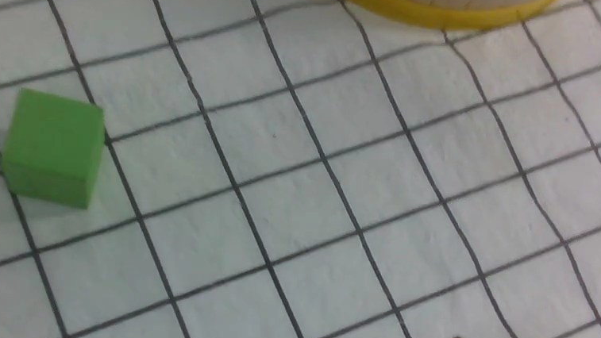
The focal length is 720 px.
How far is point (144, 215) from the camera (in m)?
0.32
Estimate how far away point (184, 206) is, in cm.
32.1
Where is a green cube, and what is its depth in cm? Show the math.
Position in the image: (55, 130)
Endpoints: (41, 198), (66, 98)
Apparent size = √((66 - 41)² + (198 - 98)²) = 103 px
Actual size ≈ 4.4 cm
Depth = focal length · actual size / apparent size = 720 · 4.4 / 103 = 30.8 cm
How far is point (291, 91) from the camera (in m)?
0.35
